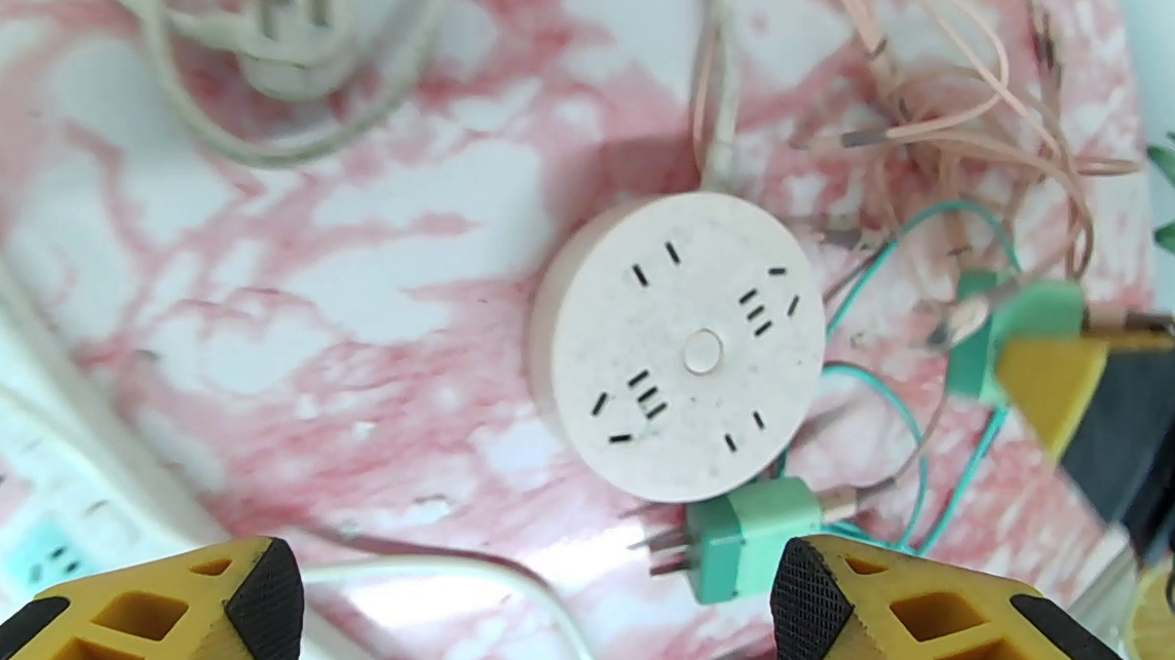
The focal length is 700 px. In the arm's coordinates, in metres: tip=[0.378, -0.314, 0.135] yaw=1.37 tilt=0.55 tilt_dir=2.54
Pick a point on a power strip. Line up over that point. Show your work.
Power strip: pixel (7, 501)
Where the gripper would land: (402, 389)
Gap right in the picture ≈ -0.133 m
Gap up in the picture ≈ -0.035 m
Picture right, in the arm's axes = (cos(yaw), sin(yaw)) = (cos(1.37), sin(1.37)) = (0.199, 0.980)
Picture up, in the arm's axes = (-sin(yaw), cos(yaw)) = (-0.980, 0.199)
Move = gap right × picture right + gap up × picture up = -0.133 × (0.199, 0.980) + (-0.035) × (-0.980, 0.199) = (0.008, -0.137) m
Goal = tip + move = (0.378, -0.314) + (0.008, -0.137) = (0.386, -0.451) m
Length of the move = √(0.008² + (-0.137)²) = 0.137 m
Lined up before moving (within 0.02 m)? 0.137 ≥ 0.02, so no
